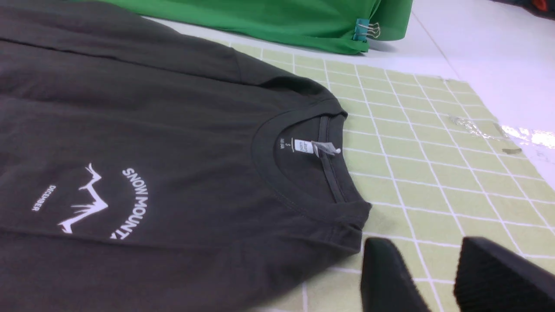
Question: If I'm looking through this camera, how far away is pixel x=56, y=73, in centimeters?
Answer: 42.5 cm

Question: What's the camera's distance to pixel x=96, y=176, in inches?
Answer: 12.7 in

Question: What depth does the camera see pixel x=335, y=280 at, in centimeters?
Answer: 28.8 cm

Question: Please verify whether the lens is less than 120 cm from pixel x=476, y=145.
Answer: yes

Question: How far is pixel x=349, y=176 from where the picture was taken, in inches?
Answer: 15.3 in

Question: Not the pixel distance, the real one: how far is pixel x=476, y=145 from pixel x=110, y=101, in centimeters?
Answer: 42.6 cm

